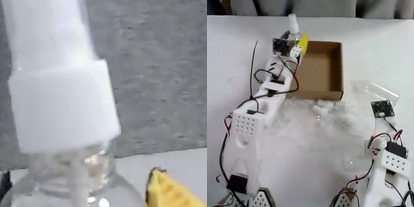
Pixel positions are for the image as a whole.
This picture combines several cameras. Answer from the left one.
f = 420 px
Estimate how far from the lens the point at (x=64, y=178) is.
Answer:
3.8 inches.
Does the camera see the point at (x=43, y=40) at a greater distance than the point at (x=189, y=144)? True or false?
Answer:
False.
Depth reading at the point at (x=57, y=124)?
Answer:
3.7 inches.
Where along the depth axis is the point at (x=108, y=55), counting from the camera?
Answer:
11.3 inches.
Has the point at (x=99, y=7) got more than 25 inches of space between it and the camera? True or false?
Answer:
False.
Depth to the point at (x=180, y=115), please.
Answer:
13.1 inches.
